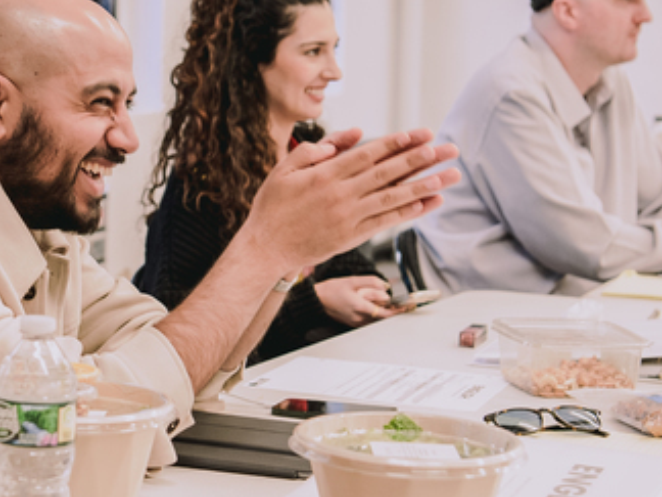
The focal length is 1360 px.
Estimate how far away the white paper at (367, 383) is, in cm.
185.5
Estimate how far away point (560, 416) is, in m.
1.57
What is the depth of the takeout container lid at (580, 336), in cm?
186.9
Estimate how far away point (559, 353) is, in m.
1.81
